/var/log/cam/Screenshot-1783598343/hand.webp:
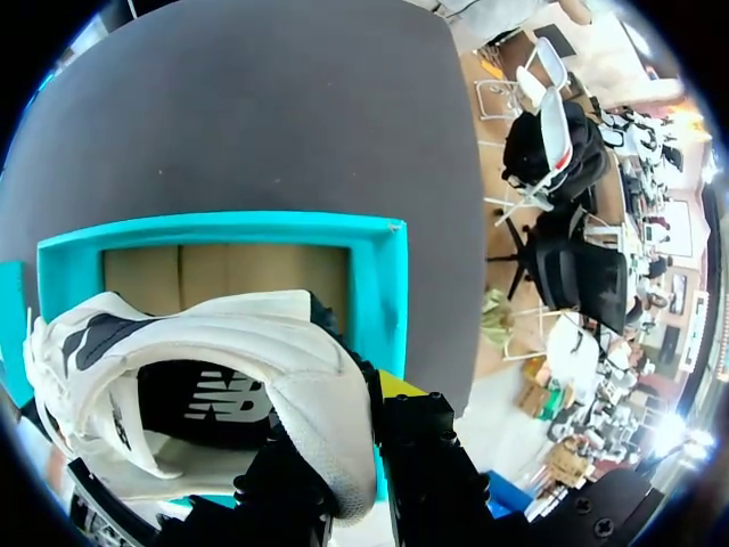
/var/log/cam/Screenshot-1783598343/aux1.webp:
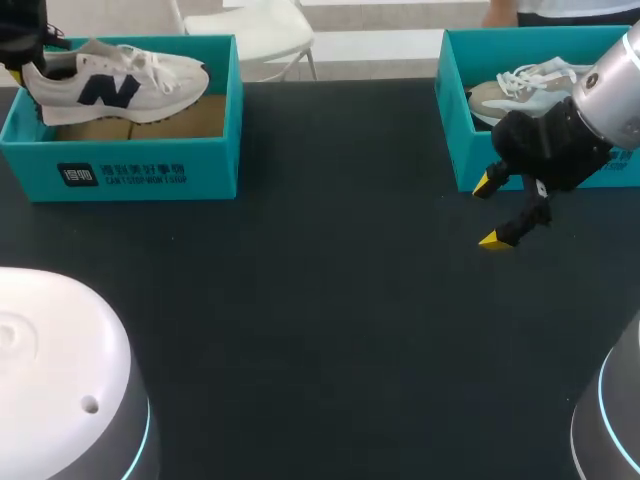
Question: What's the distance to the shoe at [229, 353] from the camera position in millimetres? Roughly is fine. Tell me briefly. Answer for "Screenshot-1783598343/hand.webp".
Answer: It's 73 mm away.

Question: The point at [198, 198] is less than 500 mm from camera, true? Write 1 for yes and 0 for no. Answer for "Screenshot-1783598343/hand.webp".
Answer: 1

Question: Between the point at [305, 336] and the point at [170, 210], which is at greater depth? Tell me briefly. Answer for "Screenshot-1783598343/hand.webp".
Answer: The point at [170, 210] is the more distant one.

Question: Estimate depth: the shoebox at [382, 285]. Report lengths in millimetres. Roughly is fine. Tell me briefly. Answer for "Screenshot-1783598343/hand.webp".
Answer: 193 mm.

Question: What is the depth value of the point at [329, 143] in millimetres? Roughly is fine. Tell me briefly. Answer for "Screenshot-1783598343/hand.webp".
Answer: 276 mm.

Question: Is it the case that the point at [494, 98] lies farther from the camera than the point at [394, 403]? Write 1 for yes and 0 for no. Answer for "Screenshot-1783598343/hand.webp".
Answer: 1

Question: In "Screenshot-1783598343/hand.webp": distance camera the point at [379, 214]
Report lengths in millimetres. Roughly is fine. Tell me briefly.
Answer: I'd say 306 mm.

